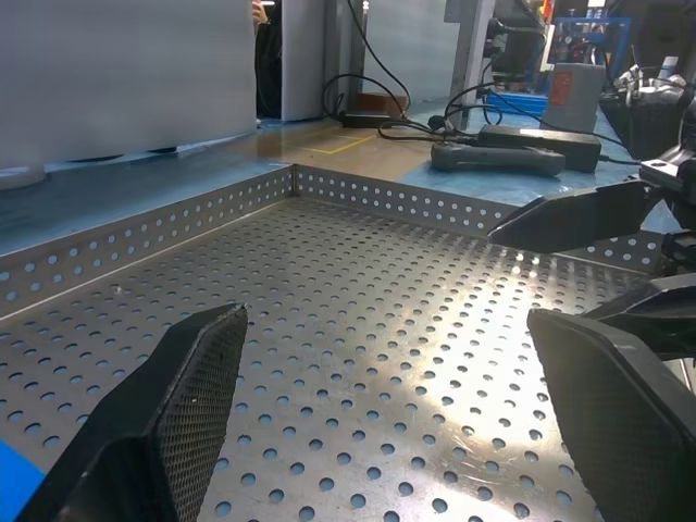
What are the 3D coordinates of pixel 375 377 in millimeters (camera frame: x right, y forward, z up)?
(15, 237, -62)

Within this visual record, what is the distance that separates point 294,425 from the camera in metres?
0.20

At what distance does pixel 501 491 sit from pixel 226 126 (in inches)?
29.46

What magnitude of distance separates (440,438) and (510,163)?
1.910 ft

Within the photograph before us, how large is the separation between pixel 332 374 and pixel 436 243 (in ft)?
0.72

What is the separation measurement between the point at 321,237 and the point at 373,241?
0.05m

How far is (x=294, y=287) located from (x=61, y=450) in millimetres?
174

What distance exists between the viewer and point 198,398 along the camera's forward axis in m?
0.07

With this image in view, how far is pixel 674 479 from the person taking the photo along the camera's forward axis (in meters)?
0.06

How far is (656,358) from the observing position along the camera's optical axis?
0.07 metres

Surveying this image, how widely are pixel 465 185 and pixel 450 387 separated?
435 millimetres

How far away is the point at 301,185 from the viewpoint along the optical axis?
521 mm

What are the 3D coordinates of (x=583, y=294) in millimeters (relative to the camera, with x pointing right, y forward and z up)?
(184, 334, -22)

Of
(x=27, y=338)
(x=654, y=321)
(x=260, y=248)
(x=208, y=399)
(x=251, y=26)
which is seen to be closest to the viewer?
(x=208, y=399)

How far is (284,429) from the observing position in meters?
0.20

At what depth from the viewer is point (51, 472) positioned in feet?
0.19

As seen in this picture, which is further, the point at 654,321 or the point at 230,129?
the point at 230,129

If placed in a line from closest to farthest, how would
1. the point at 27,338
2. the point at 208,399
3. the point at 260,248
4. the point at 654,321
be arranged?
the point at 208,399 → the point at 654,321 → the point at 27,338 → the point at 260,248

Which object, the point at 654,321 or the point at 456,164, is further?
the point at 456,164

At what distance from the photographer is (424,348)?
0.26 m

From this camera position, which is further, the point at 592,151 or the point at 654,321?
the point at 592,151

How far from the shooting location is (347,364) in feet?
0.81

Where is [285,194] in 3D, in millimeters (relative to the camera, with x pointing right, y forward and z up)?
(-76, 513, 86)
